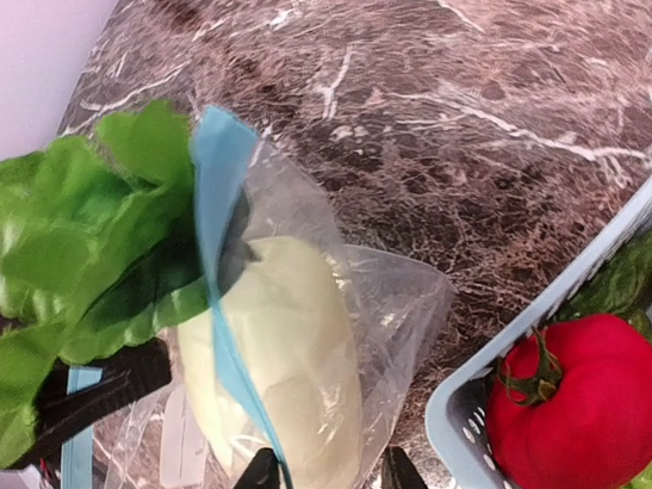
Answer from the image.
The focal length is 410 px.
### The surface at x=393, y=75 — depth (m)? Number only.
0.281

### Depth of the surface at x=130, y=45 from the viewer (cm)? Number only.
47.5

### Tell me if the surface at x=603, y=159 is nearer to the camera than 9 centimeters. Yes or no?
No

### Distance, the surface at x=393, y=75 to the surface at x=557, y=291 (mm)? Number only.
209

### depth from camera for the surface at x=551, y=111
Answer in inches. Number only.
8.9

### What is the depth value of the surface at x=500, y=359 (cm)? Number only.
15.1

